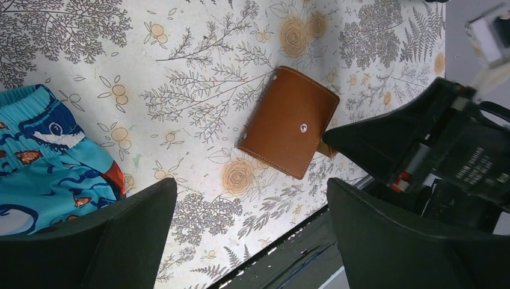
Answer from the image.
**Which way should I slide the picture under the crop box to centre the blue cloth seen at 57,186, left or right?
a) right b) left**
a)

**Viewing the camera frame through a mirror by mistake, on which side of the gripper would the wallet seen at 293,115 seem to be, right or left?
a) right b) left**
b)

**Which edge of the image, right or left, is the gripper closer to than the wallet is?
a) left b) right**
a)

